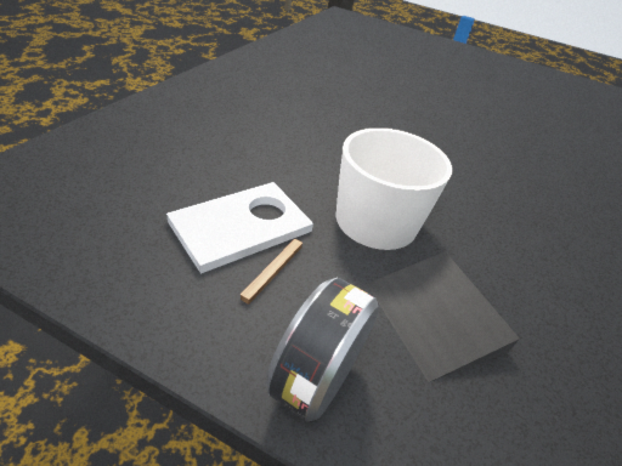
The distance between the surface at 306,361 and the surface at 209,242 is 0.174 metres.
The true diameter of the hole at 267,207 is 0.036 metres.
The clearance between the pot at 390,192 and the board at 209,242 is 0.029 metres.
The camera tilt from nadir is 48 deg.
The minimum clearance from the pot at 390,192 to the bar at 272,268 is 0.049 metres.
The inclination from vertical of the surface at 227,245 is 90 deg.
